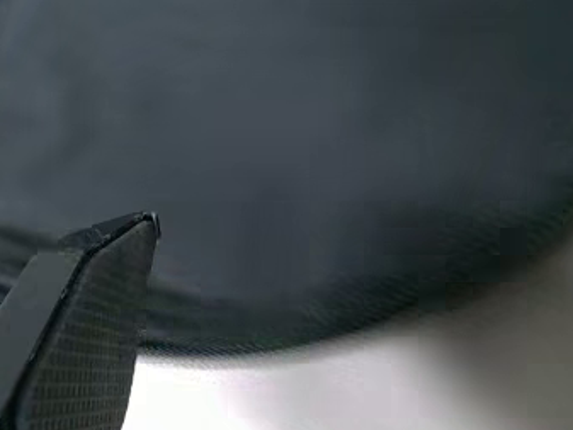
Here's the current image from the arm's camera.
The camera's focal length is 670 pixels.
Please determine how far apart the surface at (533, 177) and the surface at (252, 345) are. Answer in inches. roughly 2.2 inches
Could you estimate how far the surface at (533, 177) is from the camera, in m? roughly 0.105 metres
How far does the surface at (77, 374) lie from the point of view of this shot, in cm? roughly 7.3 centimetres
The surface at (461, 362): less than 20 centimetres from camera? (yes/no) yes
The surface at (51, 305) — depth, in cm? roughly 7.1 centimetres
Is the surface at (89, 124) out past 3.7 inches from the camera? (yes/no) yes
